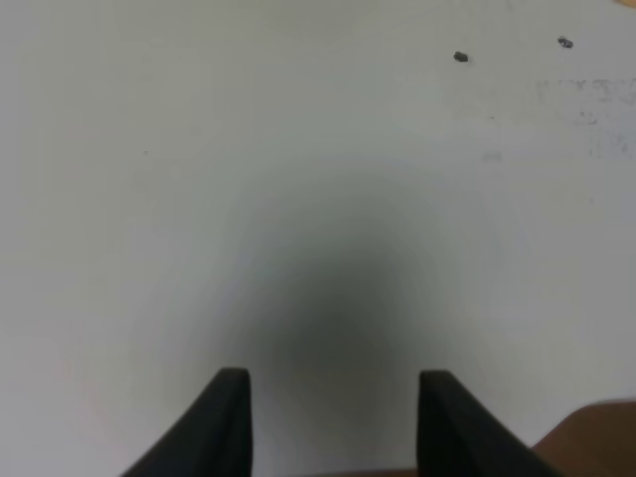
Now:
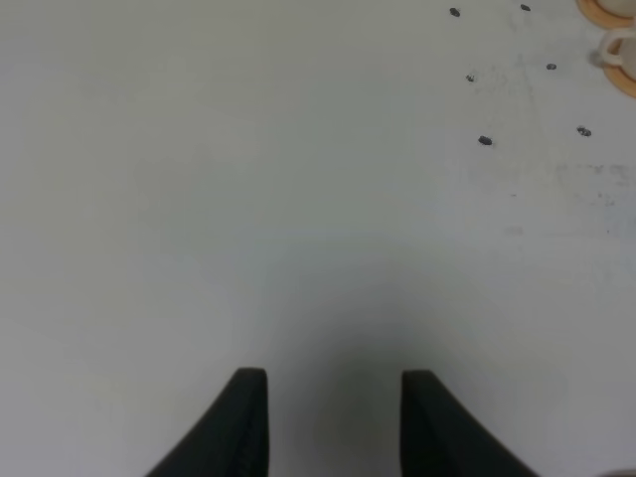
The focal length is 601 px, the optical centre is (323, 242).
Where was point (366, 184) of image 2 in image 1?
[333, 111]
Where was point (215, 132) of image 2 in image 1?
[162, 57]
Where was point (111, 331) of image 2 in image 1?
[63, 287]
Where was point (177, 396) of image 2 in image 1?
[140, 352]
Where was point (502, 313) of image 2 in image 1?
[480, 246]
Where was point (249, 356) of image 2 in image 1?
[216, 306]
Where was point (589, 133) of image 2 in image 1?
[571, 44]
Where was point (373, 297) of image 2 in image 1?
[345, 236]
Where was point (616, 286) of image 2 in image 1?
[598, 212]
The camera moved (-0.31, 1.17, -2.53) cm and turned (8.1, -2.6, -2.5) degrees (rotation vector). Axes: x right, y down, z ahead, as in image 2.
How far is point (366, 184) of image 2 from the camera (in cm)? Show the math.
Same point in image 1: (333, 111)
Lens distortion: small
Corrected for the turn = (333, 111) rotated by (-8.1, 2.6, 2.5) degrees = (364, 199)
Parallax in y = 199 - 184 = 15 px
Pixels from centre = 199 - 242 = -43 px
Depth = (focal length × move down - pixels from centre × move ahead) / parallax = (601 × 1.17 - (-43) × (-2.53)) / 15 = (703.17 - 108.79) / 15 = 594.38 / 15 = 39.6 cm
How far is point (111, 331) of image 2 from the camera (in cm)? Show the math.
Same point in image 1: (63, 287)
Lens distortion: small
Corrected for the turn = (63, 287) rotated by (-8.1, 2.6, 2.5) degrees = (87, 361)
Parallax in y = 361 - 331 = 30 px
Pixels from centre = 361 - 242 = 119 px
Depth = (focal length × move down - pixels from centre × move ahead) / parallax = (601 × 1.17 - 119 × (-2.53)) / 30 = (703.17 - (-301.07)) / 30 = 1004.24 / 30 = 33.5 cm
